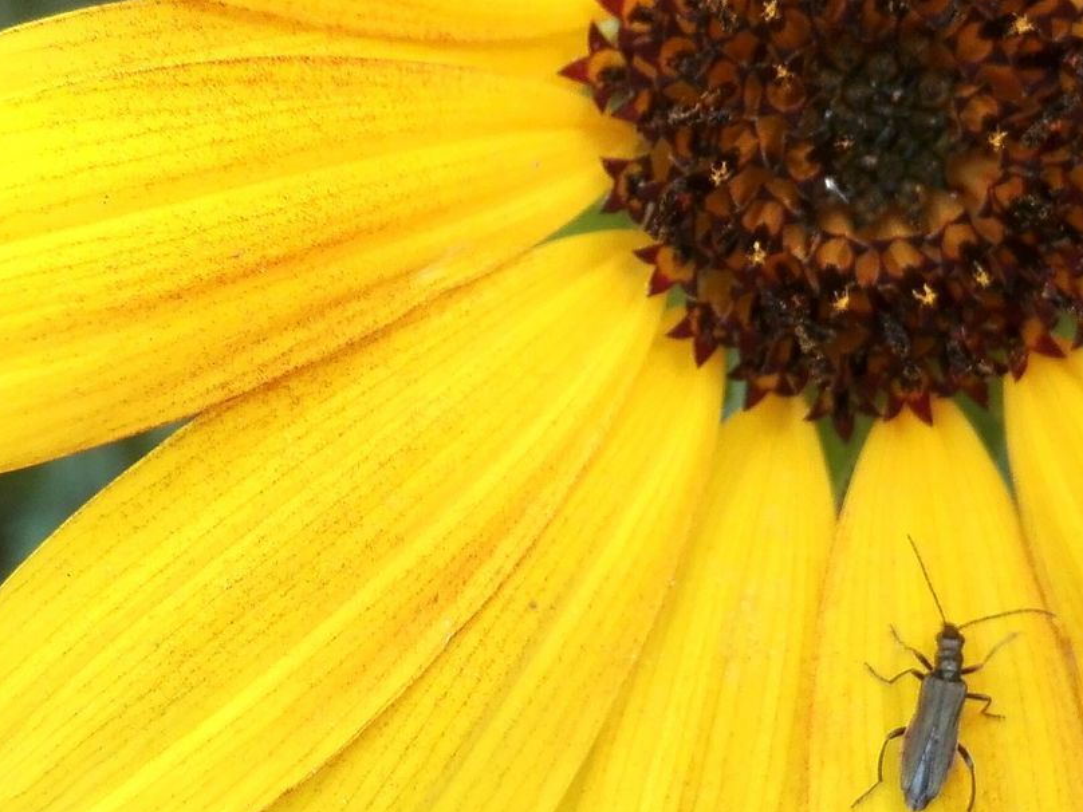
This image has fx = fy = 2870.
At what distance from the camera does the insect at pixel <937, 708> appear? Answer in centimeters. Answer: 11.0 centimeters
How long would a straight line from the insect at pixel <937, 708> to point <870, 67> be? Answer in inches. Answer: 1.1 inches
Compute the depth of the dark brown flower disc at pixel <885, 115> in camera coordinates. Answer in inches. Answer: 4.7 inches
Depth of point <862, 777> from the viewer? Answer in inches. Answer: 4.4 inches
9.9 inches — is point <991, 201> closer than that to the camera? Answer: yes
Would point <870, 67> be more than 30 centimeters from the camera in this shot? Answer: no
